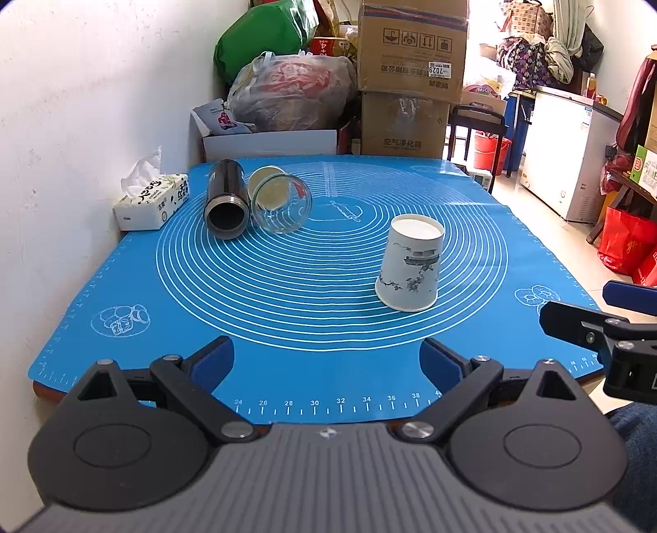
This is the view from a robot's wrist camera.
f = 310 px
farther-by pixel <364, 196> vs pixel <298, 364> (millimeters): 284
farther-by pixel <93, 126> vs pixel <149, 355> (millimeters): 82
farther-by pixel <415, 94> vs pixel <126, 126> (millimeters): 225
